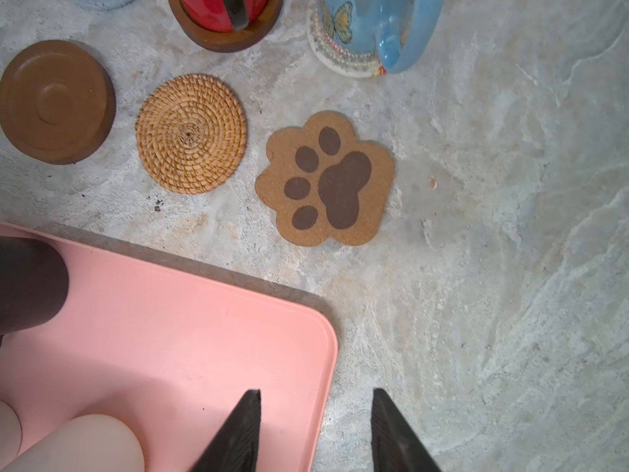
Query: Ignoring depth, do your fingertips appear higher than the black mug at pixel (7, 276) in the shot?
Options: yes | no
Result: no
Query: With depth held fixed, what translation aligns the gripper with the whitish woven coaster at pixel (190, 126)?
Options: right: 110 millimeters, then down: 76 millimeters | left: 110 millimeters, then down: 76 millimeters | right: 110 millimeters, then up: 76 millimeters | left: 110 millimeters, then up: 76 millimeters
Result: left: 110 millimeters, then up: 76 millimeters
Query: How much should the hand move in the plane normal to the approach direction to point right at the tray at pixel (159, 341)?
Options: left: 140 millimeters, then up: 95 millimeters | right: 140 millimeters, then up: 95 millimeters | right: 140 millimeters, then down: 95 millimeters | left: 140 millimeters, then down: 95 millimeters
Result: left: 140 millimeters, then down: 95 millimeters
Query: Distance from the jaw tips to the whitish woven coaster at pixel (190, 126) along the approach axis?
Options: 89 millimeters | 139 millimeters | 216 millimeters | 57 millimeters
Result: 216 millimeters
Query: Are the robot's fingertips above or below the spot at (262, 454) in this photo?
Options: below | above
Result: above
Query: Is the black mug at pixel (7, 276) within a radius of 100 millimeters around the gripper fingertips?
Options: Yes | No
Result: No
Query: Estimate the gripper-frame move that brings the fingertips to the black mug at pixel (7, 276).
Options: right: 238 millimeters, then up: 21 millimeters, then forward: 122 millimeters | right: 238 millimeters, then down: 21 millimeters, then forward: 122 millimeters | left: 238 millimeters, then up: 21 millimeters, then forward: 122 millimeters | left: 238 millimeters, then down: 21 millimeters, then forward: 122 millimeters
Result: left: 238 millimeters, then down: 21 millimeters, then forward: 122 millimeters
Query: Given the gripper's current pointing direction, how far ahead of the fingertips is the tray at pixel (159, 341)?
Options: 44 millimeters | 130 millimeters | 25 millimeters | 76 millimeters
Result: 130 millimeters
